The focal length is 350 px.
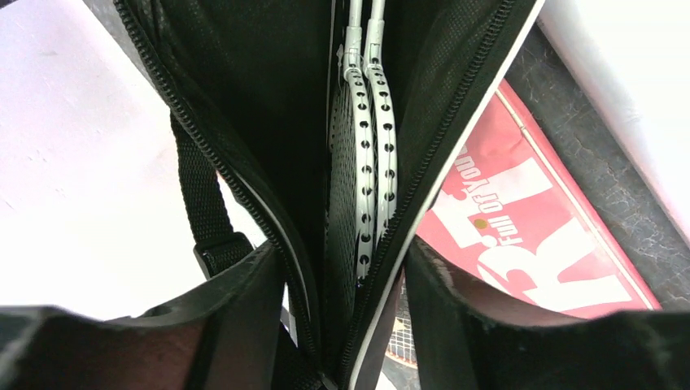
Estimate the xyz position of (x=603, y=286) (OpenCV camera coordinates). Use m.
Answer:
(0.203, 0.073, 0.279)

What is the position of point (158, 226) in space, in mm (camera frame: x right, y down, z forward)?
(-285, 45, 519)

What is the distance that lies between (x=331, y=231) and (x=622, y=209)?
0.794 feet

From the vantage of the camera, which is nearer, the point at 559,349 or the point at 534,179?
the point at 559,349

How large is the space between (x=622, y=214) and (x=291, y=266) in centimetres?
27.2

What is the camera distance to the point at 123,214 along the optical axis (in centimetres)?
49.8

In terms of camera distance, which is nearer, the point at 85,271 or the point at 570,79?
the point at 570,79

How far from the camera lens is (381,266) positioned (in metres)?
0.12

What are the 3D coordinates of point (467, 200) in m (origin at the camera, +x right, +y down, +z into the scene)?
(0.100, 0.004, 0.301)

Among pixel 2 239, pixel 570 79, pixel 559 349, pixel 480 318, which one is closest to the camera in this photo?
pixel 559 349

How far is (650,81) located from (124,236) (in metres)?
0.58

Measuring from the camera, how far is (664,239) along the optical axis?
0.26m

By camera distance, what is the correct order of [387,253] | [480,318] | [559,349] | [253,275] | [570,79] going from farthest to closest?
[570,79] → [387,253] → [253,275] → [480,318] → [559,349]

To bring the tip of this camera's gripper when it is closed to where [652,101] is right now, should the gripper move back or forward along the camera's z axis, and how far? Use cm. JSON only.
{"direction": "forward", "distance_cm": 3.5}

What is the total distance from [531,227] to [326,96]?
8.14 inches

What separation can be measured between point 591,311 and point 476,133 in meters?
0.18

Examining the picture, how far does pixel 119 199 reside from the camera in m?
0.50

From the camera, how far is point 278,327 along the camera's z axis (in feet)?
0.36

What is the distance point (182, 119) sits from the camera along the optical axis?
0.11 meters

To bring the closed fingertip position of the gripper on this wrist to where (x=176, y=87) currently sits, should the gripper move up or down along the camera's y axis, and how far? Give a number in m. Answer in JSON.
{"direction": "up", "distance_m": 0.053}

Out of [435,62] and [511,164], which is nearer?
[435,62]

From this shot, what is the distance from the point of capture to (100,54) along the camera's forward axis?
1.841 feet

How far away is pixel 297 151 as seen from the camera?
17.6cm

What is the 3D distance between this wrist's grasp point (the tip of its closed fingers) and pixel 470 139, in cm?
16.4

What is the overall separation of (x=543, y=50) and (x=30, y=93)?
63.3 centimetres

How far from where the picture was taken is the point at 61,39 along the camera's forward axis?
536 mm

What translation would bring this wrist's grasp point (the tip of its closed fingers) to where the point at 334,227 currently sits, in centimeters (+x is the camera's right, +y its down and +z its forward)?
(-0.5, -0.4, 0.8)
